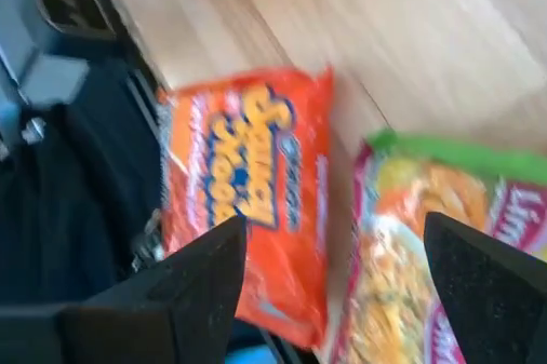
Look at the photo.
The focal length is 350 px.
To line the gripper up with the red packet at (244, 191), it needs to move 4.2 centimetres left.
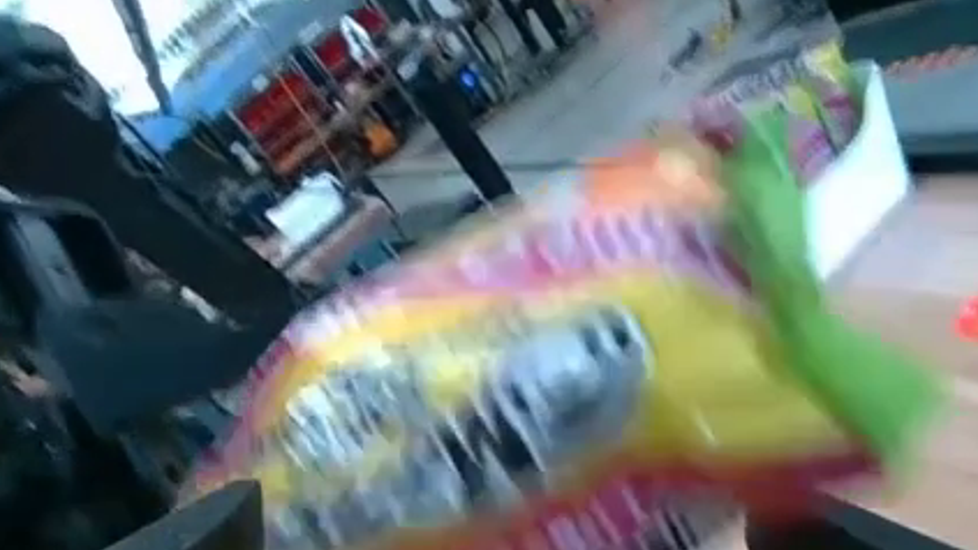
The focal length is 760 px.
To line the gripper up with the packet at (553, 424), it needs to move 0.4 centimetres right.
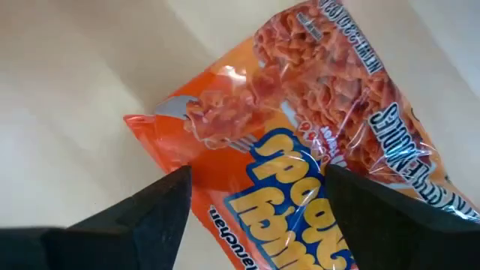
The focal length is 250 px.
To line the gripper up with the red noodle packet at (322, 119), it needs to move 2.5 centimetres right.
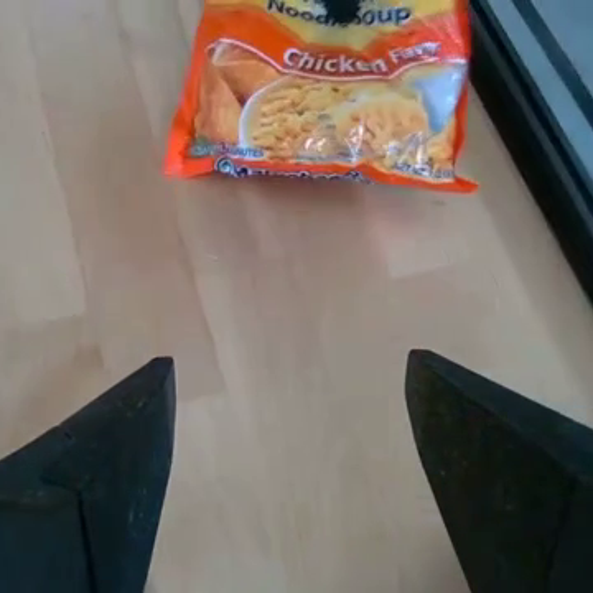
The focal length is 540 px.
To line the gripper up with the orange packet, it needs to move 3.0 centimetres right.
